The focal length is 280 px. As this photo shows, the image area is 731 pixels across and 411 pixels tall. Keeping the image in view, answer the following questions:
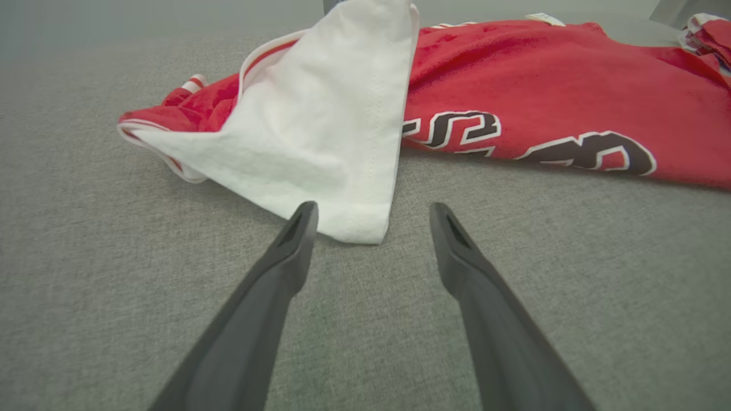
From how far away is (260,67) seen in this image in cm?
15.9

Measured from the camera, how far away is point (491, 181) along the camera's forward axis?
160 mm

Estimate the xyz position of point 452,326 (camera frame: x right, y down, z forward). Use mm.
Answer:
(37, 55, 117)

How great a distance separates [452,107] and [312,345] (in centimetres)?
14.2

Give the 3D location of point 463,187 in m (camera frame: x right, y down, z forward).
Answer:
(0.055, -0.005, 0.156)

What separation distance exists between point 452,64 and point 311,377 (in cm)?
18.7

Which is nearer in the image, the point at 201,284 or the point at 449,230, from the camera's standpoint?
the point at 449,230

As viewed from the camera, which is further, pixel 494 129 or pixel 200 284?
pixel 494 129

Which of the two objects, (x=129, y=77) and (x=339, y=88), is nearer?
(x=339, y=88)

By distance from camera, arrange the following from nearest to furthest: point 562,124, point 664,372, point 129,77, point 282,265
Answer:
point 282,265, point 664,372, point 562,124, point 129,77

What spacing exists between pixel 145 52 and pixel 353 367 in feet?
1.110

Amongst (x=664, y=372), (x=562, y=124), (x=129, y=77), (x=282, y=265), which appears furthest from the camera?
(x=129, y=77)

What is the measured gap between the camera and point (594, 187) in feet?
0.530

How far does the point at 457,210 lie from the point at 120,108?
24.4 centimetres

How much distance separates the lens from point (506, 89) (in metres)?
0.173

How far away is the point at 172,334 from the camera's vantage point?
10.9 centimetres

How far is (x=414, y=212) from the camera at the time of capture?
0.146 metres

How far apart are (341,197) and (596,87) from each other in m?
0.187

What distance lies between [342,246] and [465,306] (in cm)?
7.0

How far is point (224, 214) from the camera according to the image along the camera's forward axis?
0.141 m

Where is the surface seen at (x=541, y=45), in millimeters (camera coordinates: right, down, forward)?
(123, -106, 191)

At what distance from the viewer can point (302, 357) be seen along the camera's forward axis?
108 millimetres

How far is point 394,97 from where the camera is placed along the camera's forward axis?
13.5 cm
